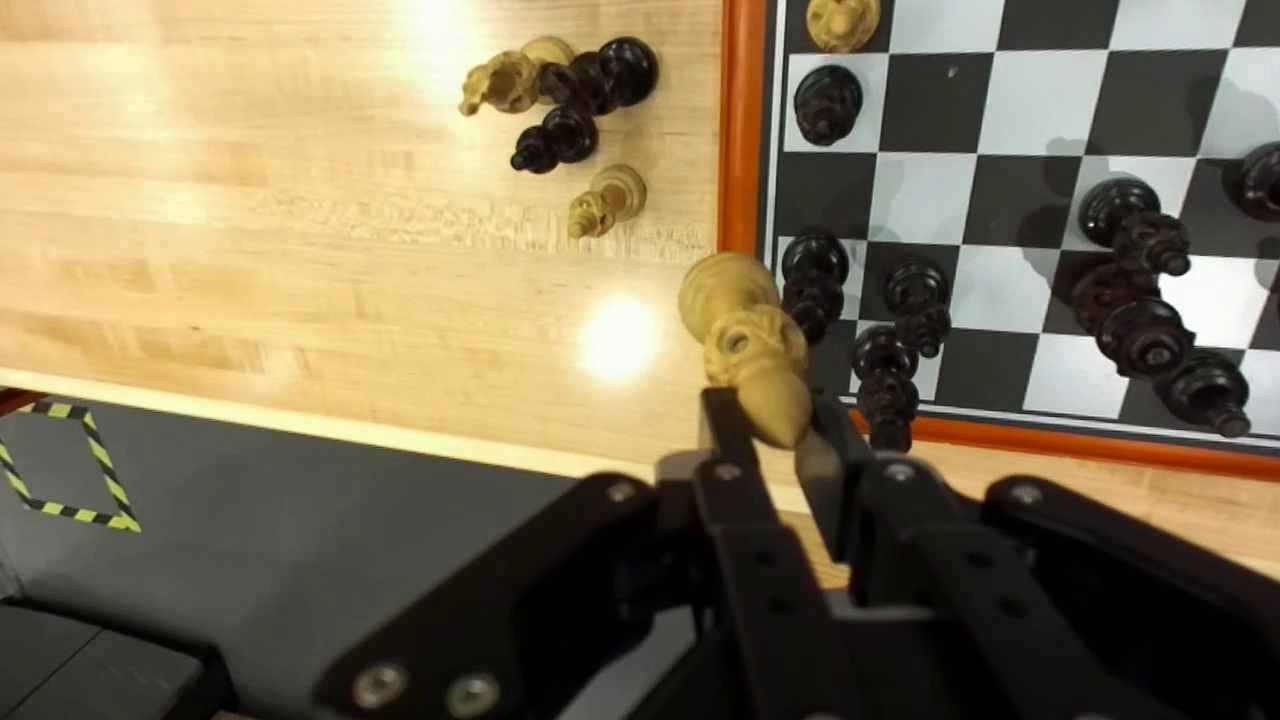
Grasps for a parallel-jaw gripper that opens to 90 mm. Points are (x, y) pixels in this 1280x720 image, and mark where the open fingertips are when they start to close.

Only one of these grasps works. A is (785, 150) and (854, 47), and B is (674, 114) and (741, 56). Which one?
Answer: A

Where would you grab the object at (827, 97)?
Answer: [[777, 92], [882, 124]]

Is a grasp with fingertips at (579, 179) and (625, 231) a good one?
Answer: Yes

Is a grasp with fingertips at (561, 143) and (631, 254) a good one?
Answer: No

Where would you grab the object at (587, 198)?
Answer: [[583, 175], [619, 238]]

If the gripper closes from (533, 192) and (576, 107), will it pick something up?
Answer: Yes

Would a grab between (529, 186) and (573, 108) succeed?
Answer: Yes

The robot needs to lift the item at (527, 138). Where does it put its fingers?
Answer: [[529, 109], [564, 182]]

